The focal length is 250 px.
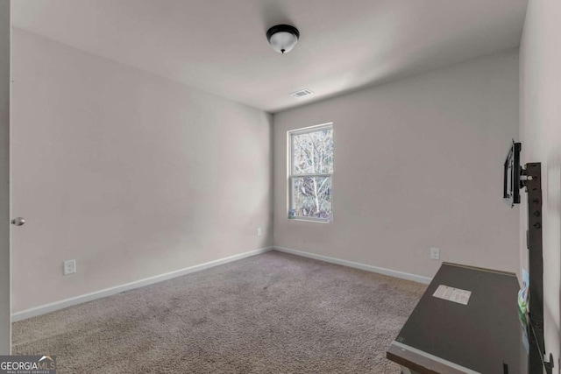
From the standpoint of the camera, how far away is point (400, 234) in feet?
10.1

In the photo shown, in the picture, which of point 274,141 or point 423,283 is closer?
point 423,283

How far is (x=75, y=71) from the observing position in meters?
2.43

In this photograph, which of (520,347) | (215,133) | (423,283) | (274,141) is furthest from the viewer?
(274,141)

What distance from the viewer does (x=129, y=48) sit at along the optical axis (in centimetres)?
244

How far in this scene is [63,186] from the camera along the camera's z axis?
93.5 inches

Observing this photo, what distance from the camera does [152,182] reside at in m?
3.00

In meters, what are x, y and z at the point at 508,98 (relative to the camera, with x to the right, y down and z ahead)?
(2.20, -0.85, 2.43)

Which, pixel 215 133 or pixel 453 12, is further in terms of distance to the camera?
pixel 215 133

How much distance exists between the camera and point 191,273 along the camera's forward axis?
331 cm

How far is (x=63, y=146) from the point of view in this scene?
2.37 metres

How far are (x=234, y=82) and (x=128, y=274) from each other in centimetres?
258

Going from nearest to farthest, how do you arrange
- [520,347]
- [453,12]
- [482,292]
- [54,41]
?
[520,347], [482,292], [453,12], [54,41]

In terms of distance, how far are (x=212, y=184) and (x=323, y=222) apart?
5.78 feet

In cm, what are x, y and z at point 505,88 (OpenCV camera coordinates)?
(219, -96, 245)

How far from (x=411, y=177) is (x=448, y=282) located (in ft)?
6.34

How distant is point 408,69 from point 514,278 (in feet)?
7.71

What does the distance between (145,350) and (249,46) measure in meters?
2.63

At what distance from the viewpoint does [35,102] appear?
2223mm

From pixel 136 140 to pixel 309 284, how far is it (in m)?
2.57

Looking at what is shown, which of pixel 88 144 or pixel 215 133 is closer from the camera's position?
pixel 88 144

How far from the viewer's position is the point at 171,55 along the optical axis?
2.57 meters

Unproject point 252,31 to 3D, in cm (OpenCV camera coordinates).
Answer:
(-24, -133, 216)
